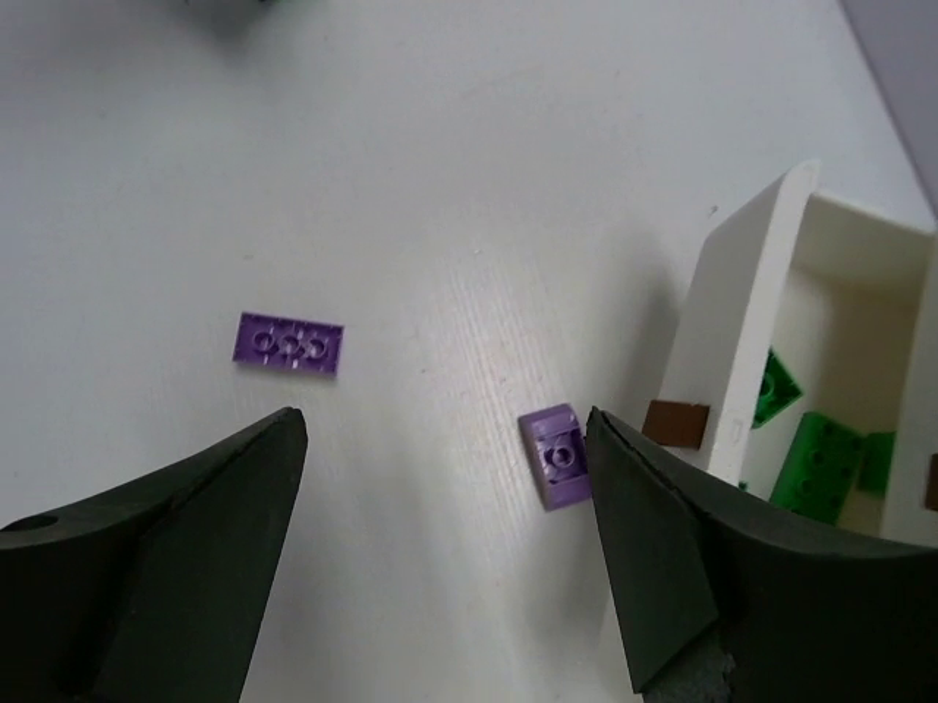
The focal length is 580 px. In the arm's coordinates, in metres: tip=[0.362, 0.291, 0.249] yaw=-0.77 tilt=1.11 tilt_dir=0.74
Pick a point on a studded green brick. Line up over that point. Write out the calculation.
Studded green brick: pixel (825, 453)
Spot straight below the gripper: (417, 461)
Gap right in the picture: about 0.207 m
Gap up in the picture: about 0.000 m
Picture right, in the arm's axes = (cos(yaw), sin(yaw)) = (cos(-0.77), sin(-0.77)) = (0.718, -0.696)
Picture up, in the arm's axes = (-sin(yaw), cos(yaw)) = (0.696, 0.718)
Move = gap right * picture right + gap up * picture up = 0.207 * (0.718, -0.696) + 0.000 * (0.696, 0.718) = (0.149, -0.144) m
Target = tip + move = (0.362, 0.291) + (0.149, -0.144) = (0.511, 0.147) m
Distance to move = sqrt(0.149^2 + (-0.144)^2) = 0.207 m
Lined up before moving (within 0.02 m)? 0.207 >= 0.02, so no
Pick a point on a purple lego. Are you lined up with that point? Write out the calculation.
Purple lego: pixel (551, 435)
Spot straight below the gripper: (417, 461)
Gap right in the picture: about 0.082 m
Gap up in the picture: about 0.016 m
Picture right, in the arm's axes = (cos(yaw), sin(yaw)) = (cos(-0.77), sin(-0.77)) = (0.718, -0.696)
Picture up, in the arm's axes = (-sin(yaw), cos(yaw)) = (0.696, 0.718)
Move = gap right * picture right + gap up * picture up = 0.082 * (0.718, -0.696) + 0.016 * (0.696, 0.718) = (0.070, -0.046) m
Target = tip + move = (0.362, 0.291) + (0.070, -0.046) = (0.432, 0.245) m
Distance to move = sqrt(0.070^2 + (-0.046)^2) = 0.084 m
Lined up (within 0.02 m)? 0.084 >= 0.02, so no
